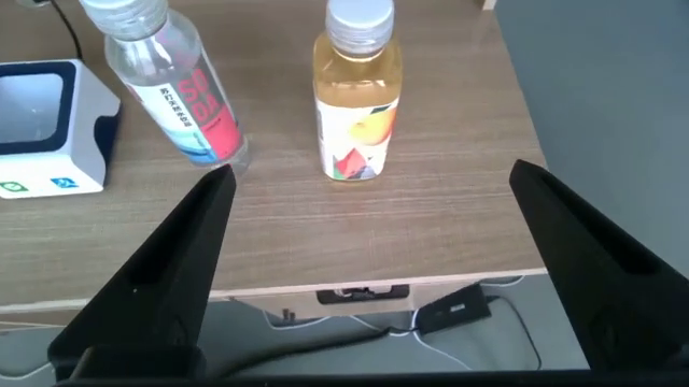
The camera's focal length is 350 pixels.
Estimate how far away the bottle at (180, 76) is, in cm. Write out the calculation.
Real span ≈ 5.4 cm
Edges: (136, 97), (210, 64)
Span in pixels = √((210 − 136)² + (97 − 64)²) = 81 px
Depth = focal length × real span / span in pixels = 350 × 5.4 / 81 = 23.3 cm
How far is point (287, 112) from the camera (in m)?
0.381
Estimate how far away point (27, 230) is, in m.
0.314
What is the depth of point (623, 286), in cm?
7.5
